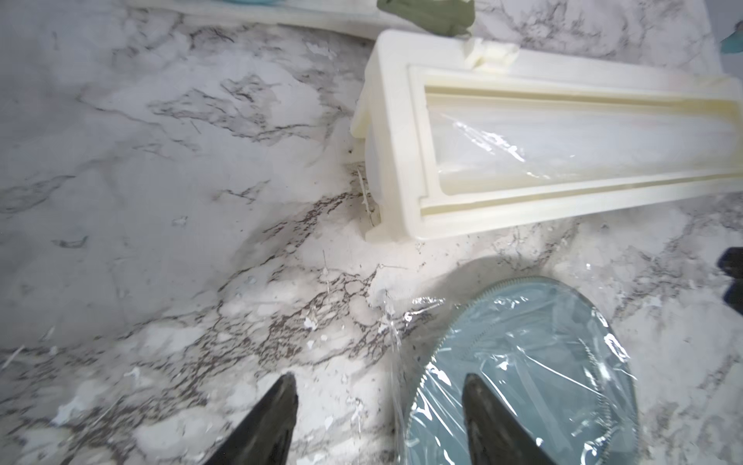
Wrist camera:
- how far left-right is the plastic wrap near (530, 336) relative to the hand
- Right by 12.9 cm
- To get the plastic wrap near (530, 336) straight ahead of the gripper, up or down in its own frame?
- Down
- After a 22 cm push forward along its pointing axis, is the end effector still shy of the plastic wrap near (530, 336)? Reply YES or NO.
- NO
